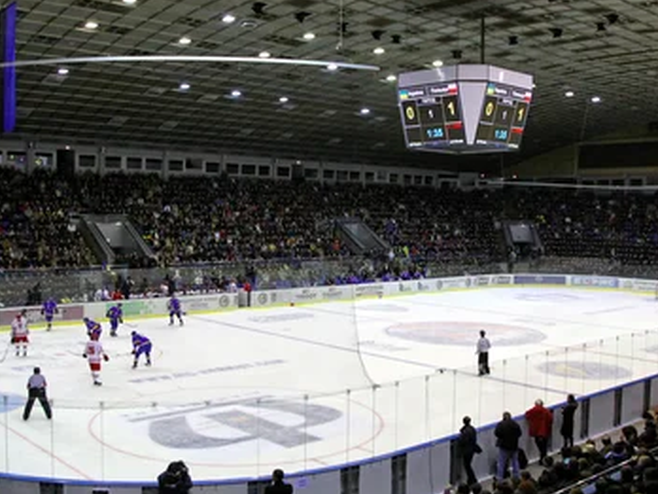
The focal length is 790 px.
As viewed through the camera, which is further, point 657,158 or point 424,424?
point 657,158

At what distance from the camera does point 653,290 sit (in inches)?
1557

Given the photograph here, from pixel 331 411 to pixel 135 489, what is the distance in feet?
9.88

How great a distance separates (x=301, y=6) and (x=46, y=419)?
14347mm

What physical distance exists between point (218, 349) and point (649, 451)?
15321 mm

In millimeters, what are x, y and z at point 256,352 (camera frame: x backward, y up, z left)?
(-21992, -2936, 2019)

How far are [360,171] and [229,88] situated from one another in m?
22.3

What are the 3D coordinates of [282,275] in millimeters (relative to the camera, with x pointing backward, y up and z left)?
(-33459, -1193, 1958)

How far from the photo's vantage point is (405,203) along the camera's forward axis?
5141 centimetres

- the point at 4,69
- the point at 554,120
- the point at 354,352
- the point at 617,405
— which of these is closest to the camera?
the point at 4,69

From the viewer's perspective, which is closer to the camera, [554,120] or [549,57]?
[549,57]

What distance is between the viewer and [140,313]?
2881 cm

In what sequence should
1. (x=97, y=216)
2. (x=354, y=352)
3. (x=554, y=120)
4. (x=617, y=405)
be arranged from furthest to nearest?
(x=554, y=120) > (x=97, y=216) > (x=354, y=352) > (x=617, y=405)

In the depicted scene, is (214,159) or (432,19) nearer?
(432,19)

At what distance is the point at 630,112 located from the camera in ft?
146

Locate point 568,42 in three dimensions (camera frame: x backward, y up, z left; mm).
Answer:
(-26907, 7030, -8232)

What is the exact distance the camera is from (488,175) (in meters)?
61.0

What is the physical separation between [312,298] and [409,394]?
22071 millimetres

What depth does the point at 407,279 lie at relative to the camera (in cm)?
3963

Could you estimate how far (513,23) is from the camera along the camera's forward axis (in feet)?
80.4

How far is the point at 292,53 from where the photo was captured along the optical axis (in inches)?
1097

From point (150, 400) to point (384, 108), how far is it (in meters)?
26.4

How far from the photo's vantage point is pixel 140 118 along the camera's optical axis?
37.0 metres
